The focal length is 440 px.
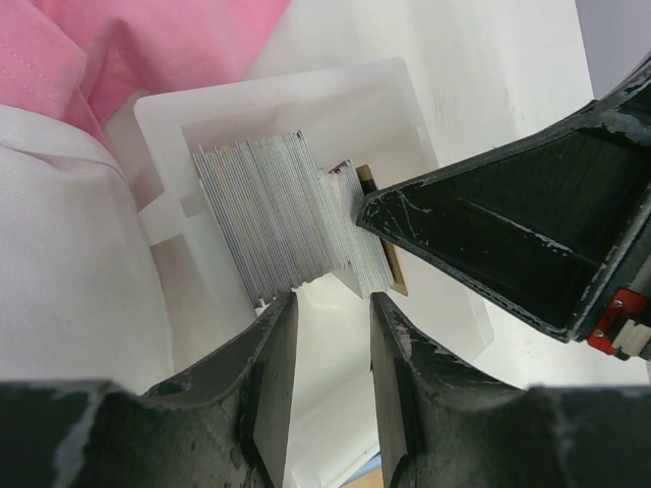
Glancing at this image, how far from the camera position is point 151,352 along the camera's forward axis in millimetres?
166

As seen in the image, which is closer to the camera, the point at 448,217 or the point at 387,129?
the point at 448,217

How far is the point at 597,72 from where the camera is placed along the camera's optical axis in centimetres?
52.4

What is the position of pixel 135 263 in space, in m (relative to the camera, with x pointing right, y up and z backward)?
(-0.072, -0.008, -0.169)

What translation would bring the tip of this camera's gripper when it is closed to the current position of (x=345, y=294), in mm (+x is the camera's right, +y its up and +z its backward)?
(9, -11, -110)

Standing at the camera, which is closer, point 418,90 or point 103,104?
point 103,104

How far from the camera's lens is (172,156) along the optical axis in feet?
0.45

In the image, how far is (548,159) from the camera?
0.13 metres

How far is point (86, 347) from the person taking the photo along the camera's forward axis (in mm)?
145

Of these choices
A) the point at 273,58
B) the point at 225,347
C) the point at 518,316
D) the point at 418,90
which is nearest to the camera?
the point at 225,347

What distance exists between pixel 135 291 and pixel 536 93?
0.39 meters

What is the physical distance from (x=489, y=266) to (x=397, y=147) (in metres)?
0.08

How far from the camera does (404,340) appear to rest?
0.10 m

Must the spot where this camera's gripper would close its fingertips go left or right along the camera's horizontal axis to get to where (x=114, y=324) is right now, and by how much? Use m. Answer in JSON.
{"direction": "left", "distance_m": 0.077}

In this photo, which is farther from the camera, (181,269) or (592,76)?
(592,76)

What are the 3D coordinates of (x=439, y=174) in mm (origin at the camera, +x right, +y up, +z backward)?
(38, 23, -144)

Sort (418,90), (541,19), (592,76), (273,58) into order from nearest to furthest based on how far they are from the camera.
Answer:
(273,58)
(418,90)
(541,19)
(592,76)

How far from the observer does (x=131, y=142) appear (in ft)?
0.67

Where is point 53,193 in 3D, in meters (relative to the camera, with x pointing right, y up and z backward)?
(-0.092, 0.017, -0.151)

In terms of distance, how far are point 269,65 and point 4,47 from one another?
13.1 cm

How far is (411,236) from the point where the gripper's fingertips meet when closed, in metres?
0.04

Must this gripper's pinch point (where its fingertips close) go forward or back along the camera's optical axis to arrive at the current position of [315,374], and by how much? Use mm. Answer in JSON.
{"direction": "forward", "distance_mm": 94}

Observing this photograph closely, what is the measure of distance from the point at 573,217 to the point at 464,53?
267mm

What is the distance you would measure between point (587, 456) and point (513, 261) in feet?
0.38

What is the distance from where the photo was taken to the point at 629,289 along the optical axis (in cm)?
11.8

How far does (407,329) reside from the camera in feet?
0.34

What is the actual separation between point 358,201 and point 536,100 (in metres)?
0.32
